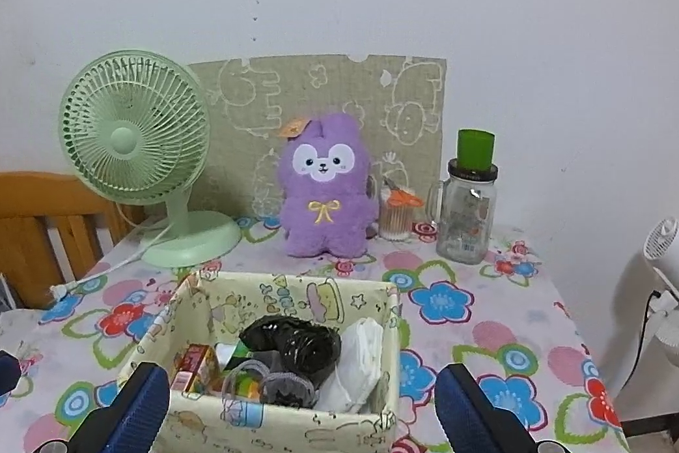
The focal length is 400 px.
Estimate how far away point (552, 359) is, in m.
0.370
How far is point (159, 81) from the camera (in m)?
0.424
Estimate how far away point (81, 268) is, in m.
0.830
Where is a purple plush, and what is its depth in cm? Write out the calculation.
Location: (323, 167)
Opposite edges: (283, 188), (366, 184)
Size in pixels = √((366 - 283)² + (188 - 184)²) = 83 px
True size ≈ 12.1 cm
Depth = focal length × true size / size in pixels = 400 × 12.1 / 83 = 58.3 cm
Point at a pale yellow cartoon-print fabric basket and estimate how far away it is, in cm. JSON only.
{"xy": [345, 449], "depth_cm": 24.3}
